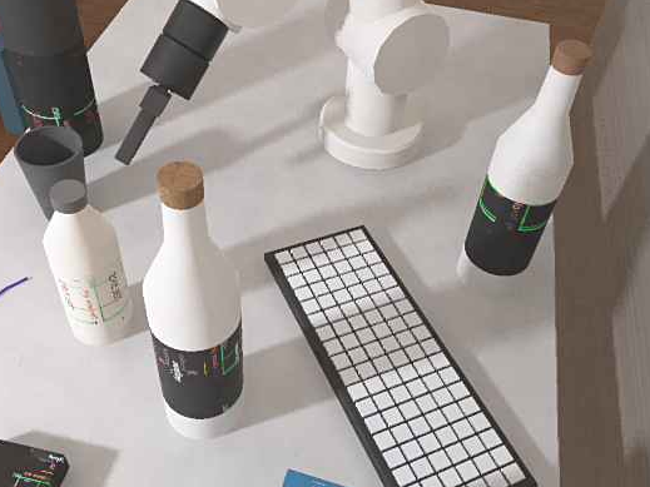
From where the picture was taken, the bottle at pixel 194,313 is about 53 cm away.
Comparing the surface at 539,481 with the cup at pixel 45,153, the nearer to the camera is the surface at 539,481.
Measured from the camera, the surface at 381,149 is 92 cm away.
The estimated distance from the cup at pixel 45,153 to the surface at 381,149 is 41 cm.
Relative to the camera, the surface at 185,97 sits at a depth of 78 cm.
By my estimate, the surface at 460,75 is 111 cm from the camera.
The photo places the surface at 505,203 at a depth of 71 cm.
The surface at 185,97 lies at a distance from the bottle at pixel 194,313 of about 34 cm.
